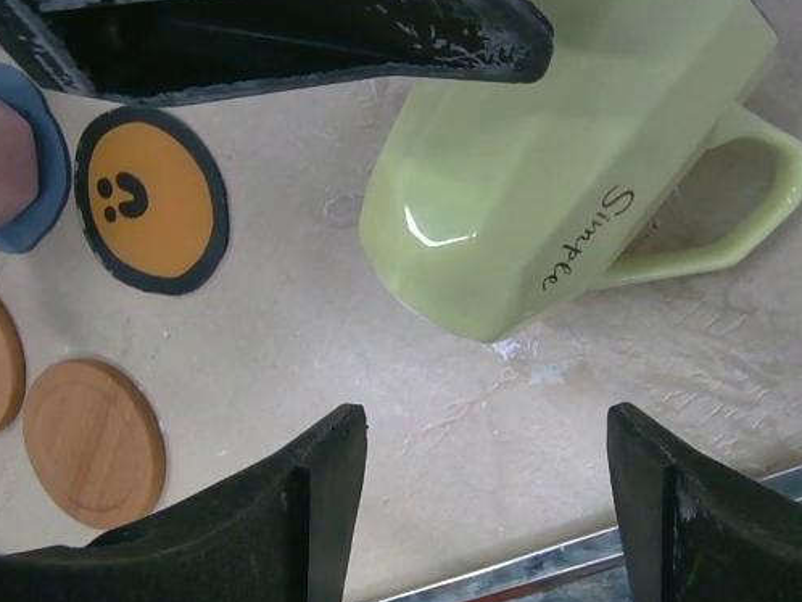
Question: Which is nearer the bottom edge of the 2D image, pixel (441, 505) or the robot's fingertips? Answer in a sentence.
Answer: Pixel (441, 505) is nearer the bottom of the 2D image than the robot's fingertips.

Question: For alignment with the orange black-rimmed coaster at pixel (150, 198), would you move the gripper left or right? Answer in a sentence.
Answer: Relative to the end effector, the orange black-rimmed coaster at pixel (150, 198) falls on the left.

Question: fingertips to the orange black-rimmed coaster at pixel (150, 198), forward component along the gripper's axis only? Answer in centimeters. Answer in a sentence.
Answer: Moving straight along its axis, the tool tip reaches the level of the orange black-rimmed coaster at pixel (150, 198) after 15.1 cm.

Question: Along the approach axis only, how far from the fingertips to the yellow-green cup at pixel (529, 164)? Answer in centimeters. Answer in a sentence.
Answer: Along the gripper's pointing direction, the yellow-green cup at pixel (529, 164) lies ahead of the fingertips by 4.8 cm.

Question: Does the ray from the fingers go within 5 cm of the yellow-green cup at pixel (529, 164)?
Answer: Yep.

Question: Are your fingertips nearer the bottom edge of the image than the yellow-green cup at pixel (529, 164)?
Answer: Yep.

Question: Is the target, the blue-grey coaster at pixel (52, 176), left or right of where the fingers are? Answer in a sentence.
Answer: To grasp the blue-grey coaster at pixel (52, 176), the jaws have to slide left.

